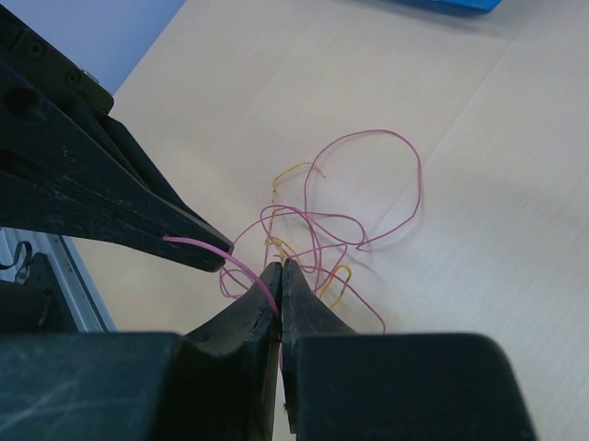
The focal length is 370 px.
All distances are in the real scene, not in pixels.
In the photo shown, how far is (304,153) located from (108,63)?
1.481 feet

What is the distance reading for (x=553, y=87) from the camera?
231 mm

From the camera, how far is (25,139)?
9.7 centimetres

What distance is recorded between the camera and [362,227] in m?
0.259

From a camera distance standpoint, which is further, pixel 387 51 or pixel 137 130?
pixel 137 130

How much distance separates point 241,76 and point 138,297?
0.261m

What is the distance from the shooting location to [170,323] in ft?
1.031

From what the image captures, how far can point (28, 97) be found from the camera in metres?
0.096

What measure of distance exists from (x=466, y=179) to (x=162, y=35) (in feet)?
1.735

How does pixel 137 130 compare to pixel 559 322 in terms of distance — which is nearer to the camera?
pixel 559 322

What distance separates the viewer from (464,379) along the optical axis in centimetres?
3.1

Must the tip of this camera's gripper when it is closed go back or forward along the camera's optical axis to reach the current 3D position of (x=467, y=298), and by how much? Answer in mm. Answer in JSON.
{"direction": "forward", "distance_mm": 59}

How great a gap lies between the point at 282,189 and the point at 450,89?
151 mm

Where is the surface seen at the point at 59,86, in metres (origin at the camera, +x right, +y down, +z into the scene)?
(-0.083, -0.048, 0.126)

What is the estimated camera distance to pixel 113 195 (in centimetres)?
11.4

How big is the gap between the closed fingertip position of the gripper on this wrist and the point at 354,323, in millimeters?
107

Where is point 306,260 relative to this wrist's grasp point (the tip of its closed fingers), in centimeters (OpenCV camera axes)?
(1.3, 0.9, 12.3)

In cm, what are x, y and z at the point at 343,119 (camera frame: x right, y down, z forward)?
(4.0, -8.8, 30.8)

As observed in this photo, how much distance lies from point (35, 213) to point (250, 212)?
0.716ft

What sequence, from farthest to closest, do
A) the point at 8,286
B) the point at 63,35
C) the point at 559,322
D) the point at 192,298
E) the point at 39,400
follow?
1. the point at 63,35
2. the point at 8,286
3. the point at 192,298
4. the point at 559,322
5. the point at 39,400

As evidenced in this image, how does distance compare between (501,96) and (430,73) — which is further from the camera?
(430,73)

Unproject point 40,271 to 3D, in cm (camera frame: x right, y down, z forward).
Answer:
(-31.7, 6.0, 44.7)

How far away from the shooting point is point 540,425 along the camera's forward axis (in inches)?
6.71

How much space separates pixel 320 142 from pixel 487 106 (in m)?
0.128

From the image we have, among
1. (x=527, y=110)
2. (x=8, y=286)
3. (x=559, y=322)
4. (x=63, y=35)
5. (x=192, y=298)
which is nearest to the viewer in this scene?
(x=559, y=322)

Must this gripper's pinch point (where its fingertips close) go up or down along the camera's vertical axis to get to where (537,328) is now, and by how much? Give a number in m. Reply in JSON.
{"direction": "down", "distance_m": 0.035}

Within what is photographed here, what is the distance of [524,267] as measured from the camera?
0.200m
